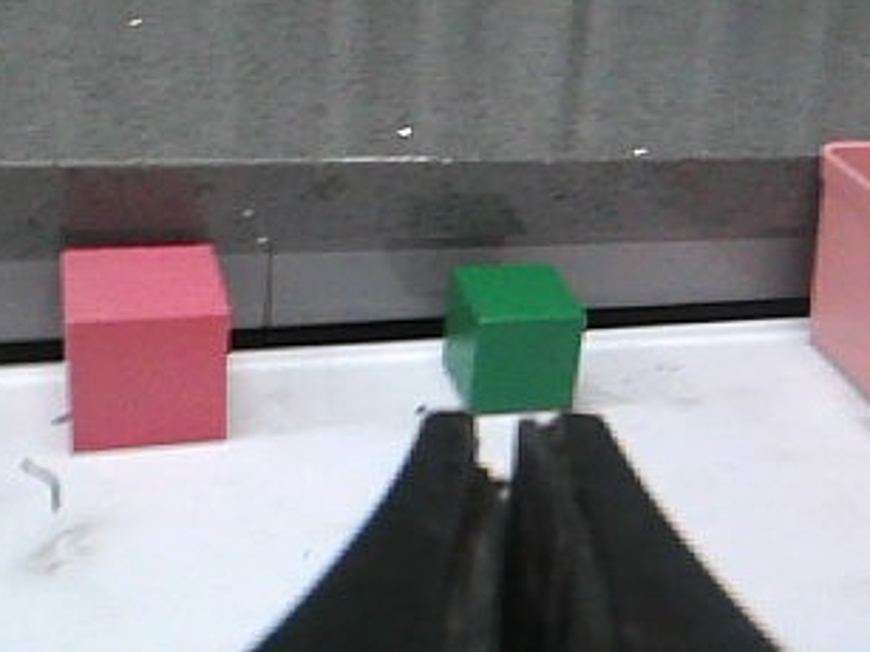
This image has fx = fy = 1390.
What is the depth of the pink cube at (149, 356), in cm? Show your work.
Actual size ≈ 8.0 cm
Opposite edges: (143, 246), (154, 445)
Apparent size = sqrt((154 - 143)^2 + (445 - 246)^2) = 199 px
Distance from the camera = focal length * actual size / apparent size = 1390 * 8.0 / 199 = 55.9 cm
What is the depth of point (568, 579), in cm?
9.5
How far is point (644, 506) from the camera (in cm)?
10.3
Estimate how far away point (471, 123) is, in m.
0.657
